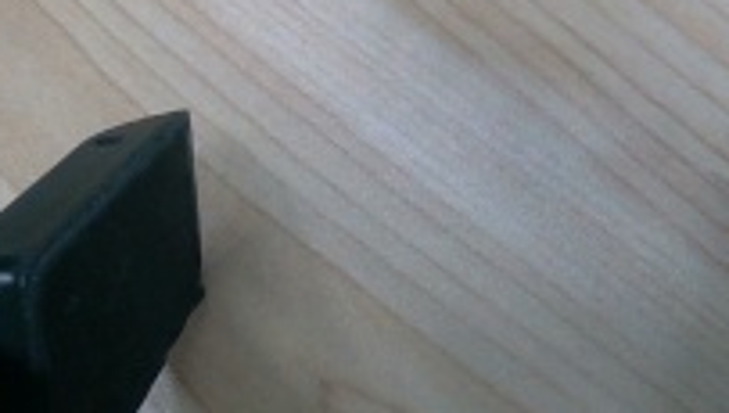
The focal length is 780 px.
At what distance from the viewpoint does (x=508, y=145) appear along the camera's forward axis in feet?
0.354

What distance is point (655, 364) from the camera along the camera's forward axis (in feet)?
0.314

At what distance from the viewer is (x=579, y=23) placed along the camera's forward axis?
114mm

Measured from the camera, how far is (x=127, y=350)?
0.076m

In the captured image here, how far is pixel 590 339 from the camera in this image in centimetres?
9.7

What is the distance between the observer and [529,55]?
113 mm

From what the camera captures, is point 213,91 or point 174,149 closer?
point 174,149

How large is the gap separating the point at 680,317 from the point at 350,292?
0.138ft

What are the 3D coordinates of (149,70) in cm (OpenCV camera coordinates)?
(-3.2, -2.0, 11.7)

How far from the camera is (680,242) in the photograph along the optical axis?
0.331ft

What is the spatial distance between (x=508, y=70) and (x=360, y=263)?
36 mm

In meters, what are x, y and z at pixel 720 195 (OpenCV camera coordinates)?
(0.048, -0.001, 0.103)

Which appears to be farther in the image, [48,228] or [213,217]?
[213,217]

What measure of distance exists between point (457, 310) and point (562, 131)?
30mm

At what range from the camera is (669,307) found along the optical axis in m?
0.098

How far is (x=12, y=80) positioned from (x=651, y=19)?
0.316ft

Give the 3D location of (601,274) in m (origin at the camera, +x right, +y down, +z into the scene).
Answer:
(0.031, 0.009, 0.100)

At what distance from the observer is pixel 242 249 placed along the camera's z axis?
105mm

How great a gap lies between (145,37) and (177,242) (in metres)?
0.047

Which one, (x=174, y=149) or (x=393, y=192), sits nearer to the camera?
(x=174, y=149)

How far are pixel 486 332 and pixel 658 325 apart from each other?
0.071 ft
